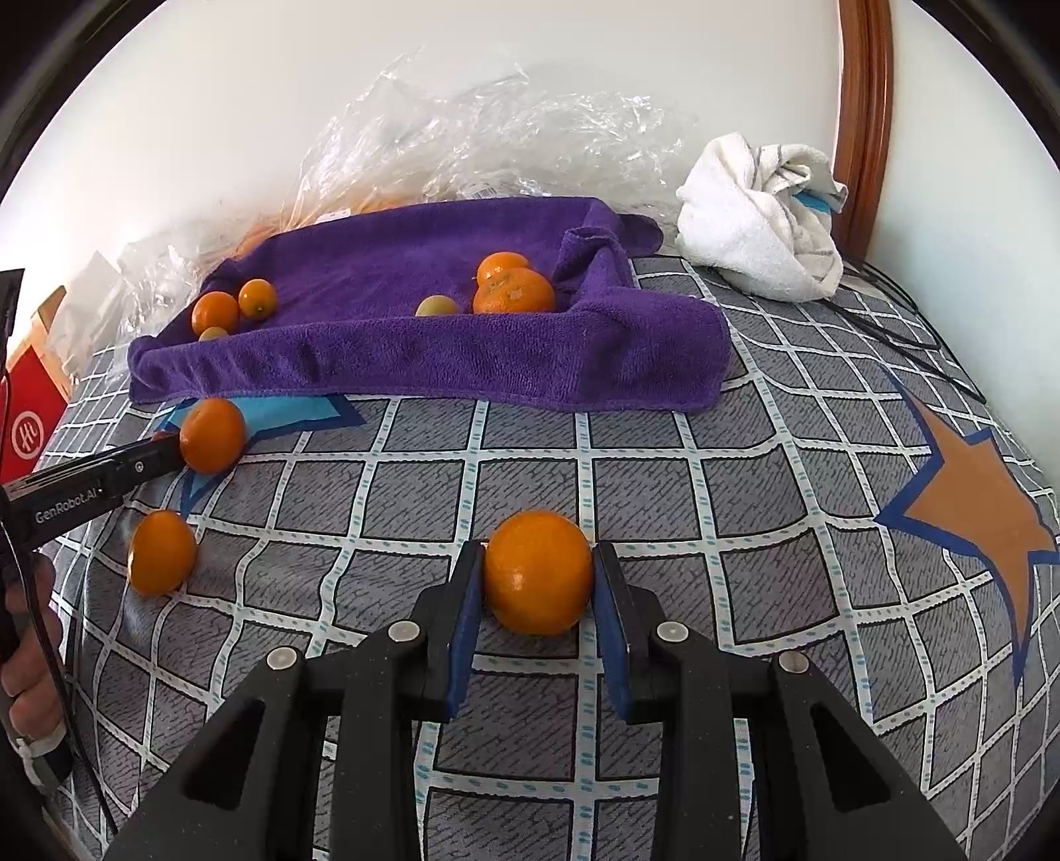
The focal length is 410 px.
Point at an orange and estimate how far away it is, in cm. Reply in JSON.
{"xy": [538, 571], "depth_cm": 10.2}
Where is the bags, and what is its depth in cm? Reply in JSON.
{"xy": [477, 133], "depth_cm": 33.3}
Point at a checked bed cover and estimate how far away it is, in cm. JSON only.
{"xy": [729, 504], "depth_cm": 13.6}
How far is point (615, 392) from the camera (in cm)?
16.8
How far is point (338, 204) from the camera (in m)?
0.35
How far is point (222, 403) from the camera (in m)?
0.16
